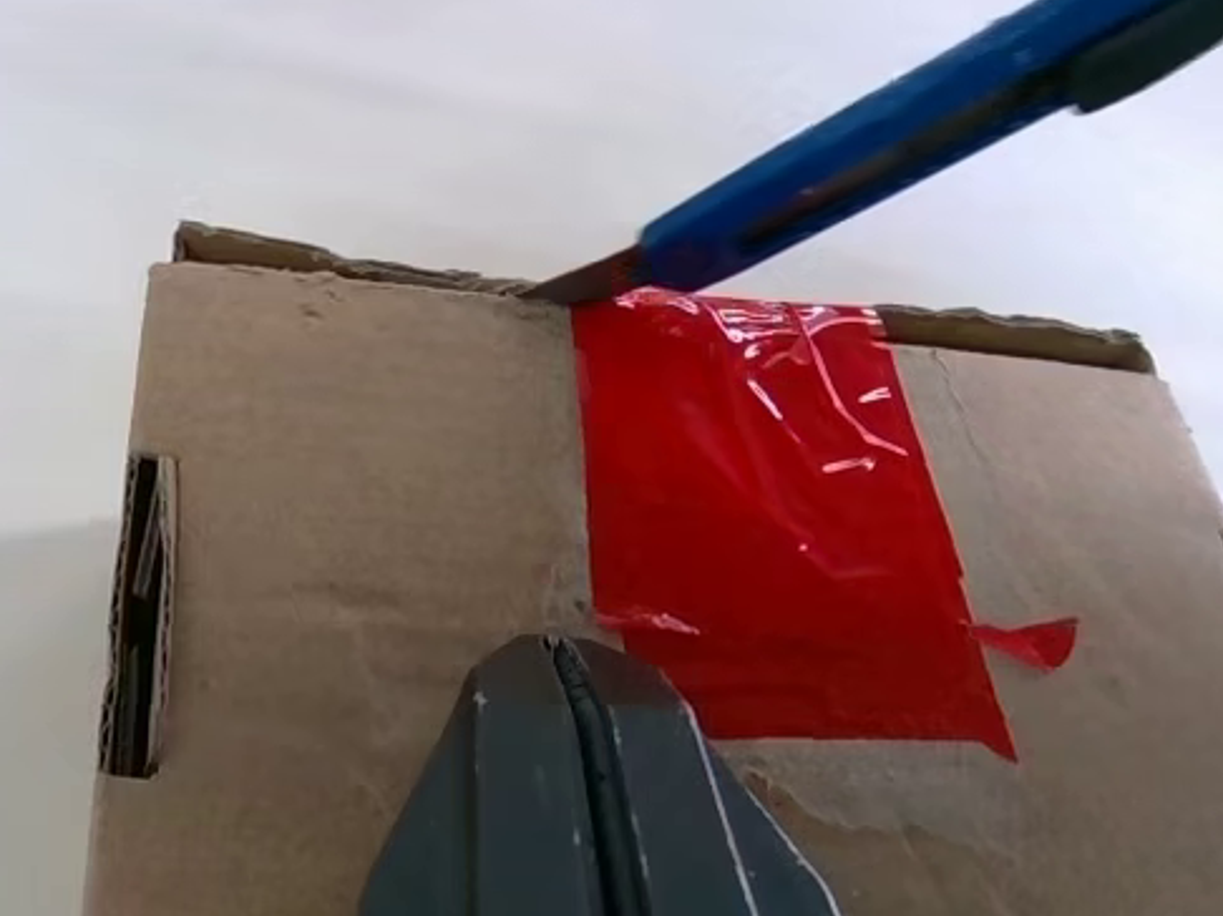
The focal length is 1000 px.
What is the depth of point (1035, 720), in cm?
11.1
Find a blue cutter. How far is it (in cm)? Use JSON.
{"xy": [869, 132], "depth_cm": 10.9}
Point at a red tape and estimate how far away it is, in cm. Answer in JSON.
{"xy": [781, 519], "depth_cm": 11.6}
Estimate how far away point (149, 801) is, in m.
0.087
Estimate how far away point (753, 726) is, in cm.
10.5
